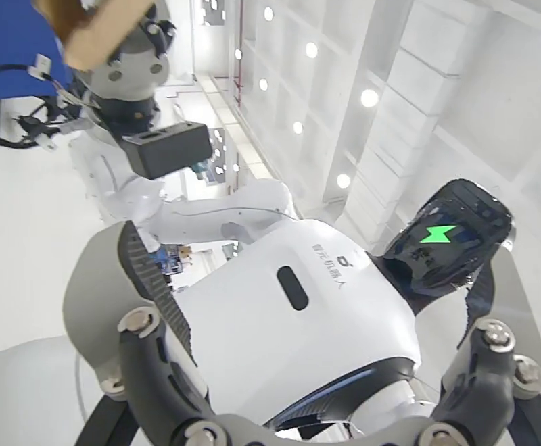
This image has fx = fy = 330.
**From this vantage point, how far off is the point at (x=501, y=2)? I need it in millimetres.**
3567

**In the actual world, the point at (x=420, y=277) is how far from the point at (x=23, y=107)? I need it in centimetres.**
362.6

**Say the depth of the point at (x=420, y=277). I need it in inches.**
20.1

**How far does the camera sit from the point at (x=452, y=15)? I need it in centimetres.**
383.6

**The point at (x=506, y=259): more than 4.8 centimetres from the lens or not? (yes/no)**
yes

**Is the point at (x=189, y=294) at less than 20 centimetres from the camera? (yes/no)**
no

